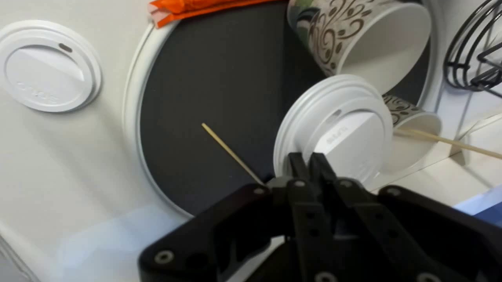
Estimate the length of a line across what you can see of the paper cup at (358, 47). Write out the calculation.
True span ~ 9.7 cm
Edge pixels: (307, 47), (424, 47)
Apparent span = 424 - 307 = 117 px
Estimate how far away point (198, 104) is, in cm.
33.7
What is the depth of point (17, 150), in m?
0.315
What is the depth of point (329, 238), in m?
0.086
